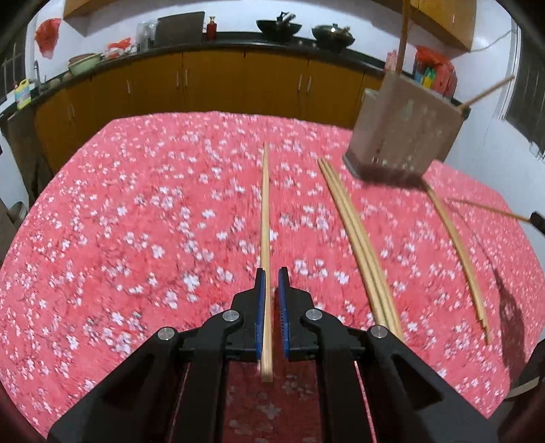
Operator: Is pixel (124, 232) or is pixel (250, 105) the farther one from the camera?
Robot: pixel (250, 105)
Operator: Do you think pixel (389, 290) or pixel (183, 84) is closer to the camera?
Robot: pixel (389, 290)
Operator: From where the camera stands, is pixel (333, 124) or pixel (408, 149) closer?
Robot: pixel (408, 149)
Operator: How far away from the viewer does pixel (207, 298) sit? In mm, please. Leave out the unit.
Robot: 130
